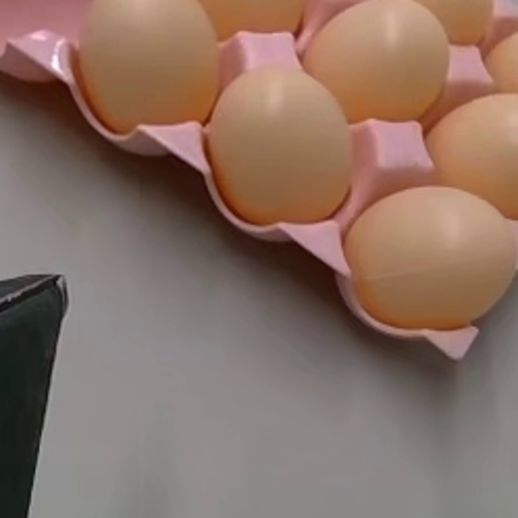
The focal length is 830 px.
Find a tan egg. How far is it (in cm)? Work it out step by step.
Position in the image: (144, 42)
Edge pixels: (78, 54), (217, 54)
Size in pixels = 217 - 78 = 139 px
Actual size ≈ 3.8 cm
Distance from the camera = focal length · actual size / size in pixels = 830 · 3.8 / 139 = 22.7 cm
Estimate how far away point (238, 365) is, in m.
0.215
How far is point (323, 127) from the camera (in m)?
0.217
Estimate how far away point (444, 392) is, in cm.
22.4
